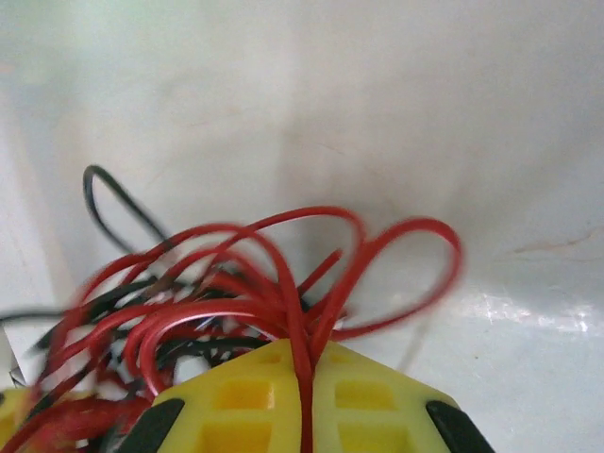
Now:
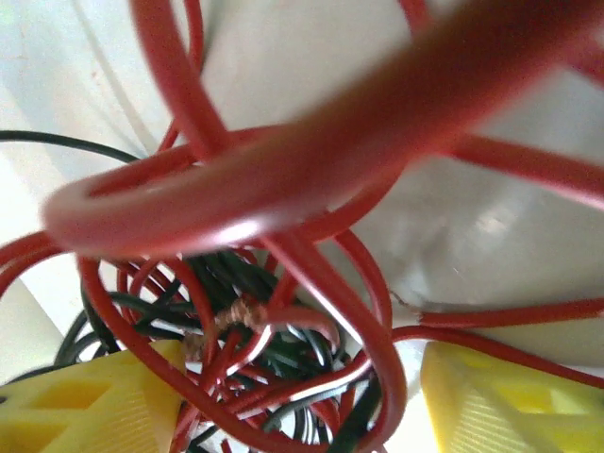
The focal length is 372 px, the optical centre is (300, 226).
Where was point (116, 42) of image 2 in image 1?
[121, 127]
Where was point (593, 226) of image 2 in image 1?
[298, 234]
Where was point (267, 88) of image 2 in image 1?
[189, 162]
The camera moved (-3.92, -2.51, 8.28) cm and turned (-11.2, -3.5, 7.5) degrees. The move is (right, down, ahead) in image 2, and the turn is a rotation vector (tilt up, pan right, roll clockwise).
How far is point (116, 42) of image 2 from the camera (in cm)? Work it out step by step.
Same point in image 1: (121, 127)
Lens distortion: small
Without the rotation = (121, 127) rotated by (11.2, 3.5, -7.5) degrees = (121, 73)
Shift in y = 73 - 42 = 31 px
Pixels from centre = 73 - 226 = -153 px
Depth = (focal length * move down - pixels from centre * move ahead) / shift = (372 * (-2.51) - (-153) * 8.28) / 31 = (-933.72 - (-1266.84)) / 31 = 333.12 / 31 = 10.7 cm
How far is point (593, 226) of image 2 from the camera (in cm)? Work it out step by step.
Same point in image 1: (298, 234)
Lens distortion: small
Without the rotation = (298, 234) rotated by (11.2, 3.5, -7.5) degrees = (317, 159)
Shift in x = 317 - 593 = -276 px
Pixels from centre = 317 - 300 = 17 px
Depth = (focal length * move right - pixels from centre * move ahead) / shift = (372 * (-3.92) - 17 * 8.28) / (-276) = (-1458.24 - 140.76) / (-276) = -1599 / (-276) = 5.8 cm
